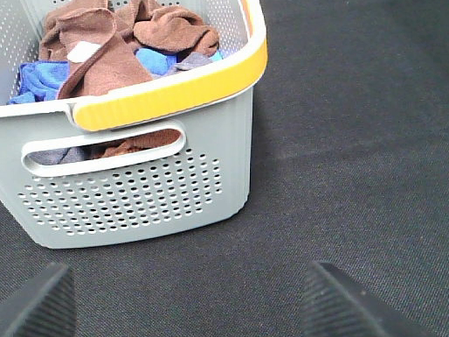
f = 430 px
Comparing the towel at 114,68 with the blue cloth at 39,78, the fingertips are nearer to the towel.
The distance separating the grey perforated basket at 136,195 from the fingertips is 24.1 centimeters.
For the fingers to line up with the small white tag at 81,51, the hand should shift 10.8 centimeters to the left.
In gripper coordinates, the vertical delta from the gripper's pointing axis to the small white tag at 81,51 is 3.7 centimeters up.
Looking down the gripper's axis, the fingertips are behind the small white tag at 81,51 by 38.5 centimeters.
